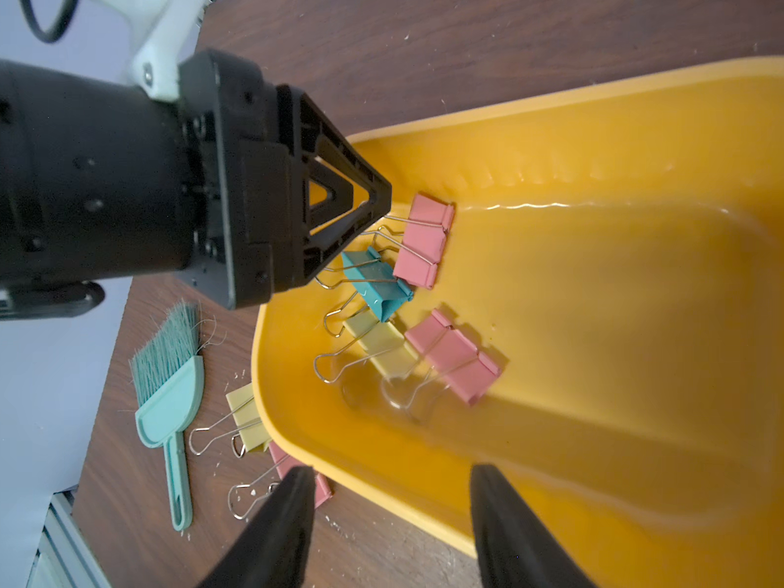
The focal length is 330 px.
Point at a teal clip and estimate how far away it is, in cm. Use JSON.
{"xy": [379, 282], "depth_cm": 22.2}
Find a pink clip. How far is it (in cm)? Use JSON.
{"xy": [424, 241], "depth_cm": 21.4}
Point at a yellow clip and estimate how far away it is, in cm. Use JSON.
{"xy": [381, 339], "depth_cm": 21.3}
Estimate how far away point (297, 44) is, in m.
0.375
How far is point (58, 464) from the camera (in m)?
0.468
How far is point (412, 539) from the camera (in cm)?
19.5
